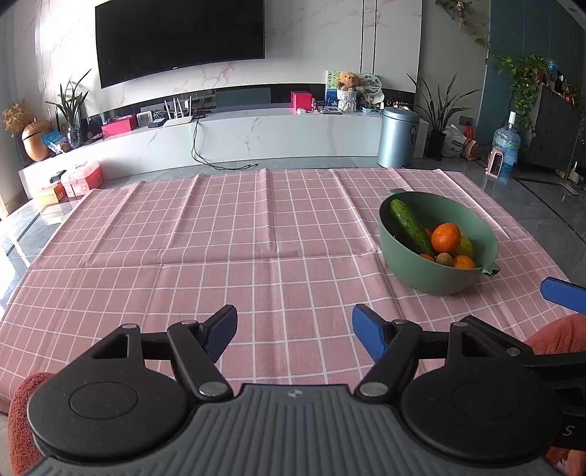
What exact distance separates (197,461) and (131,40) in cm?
209.9

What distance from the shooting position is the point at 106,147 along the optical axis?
149.5 centimetres

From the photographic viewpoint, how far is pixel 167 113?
160.8 centimetres

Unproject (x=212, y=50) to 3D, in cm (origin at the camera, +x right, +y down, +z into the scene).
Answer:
(-52.7, -124.9, 136.6)

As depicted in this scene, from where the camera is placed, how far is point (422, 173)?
2.249ft

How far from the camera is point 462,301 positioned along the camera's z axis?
34.1 centimetres

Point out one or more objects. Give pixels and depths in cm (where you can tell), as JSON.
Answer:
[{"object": "metal bin", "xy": [397, 137], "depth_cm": 152.3}, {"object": "green bowl", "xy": [406, 264], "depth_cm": 32.5}, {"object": "pink checked tablecloth", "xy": [219, 256], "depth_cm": 41.3}, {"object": "kiwi", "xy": [444, 259]}, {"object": "cucumber", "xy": [408, 226], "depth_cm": 37.6}]

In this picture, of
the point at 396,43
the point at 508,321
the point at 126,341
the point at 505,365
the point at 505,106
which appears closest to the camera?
the point at 505,365

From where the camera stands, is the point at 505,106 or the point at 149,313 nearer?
the point at 149,313

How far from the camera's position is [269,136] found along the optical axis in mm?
1679

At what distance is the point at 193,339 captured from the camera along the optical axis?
0.283 ft

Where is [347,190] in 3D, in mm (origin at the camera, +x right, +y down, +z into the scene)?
(117, -119, 587)

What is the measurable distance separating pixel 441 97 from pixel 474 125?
49.7 centimetres

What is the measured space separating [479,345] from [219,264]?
37.2 centimetres

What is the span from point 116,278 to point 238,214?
0.254 meters

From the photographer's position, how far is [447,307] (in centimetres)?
33.5

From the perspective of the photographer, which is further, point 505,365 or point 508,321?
point 508,321

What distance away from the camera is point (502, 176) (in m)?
1.784
